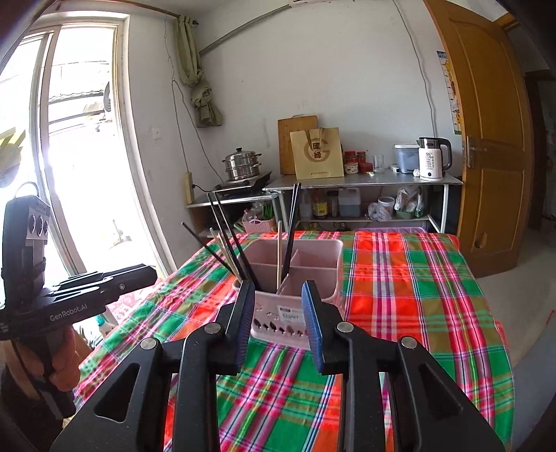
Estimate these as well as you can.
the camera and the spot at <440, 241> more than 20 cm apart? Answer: Yes.
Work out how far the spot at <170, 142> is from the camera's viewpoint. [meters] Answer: 1.308
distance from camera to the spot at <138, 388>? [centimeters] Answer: 4.2
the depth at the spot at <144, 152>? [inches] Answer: 44.9
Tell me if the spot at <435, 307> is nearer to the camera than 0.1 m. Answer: No.
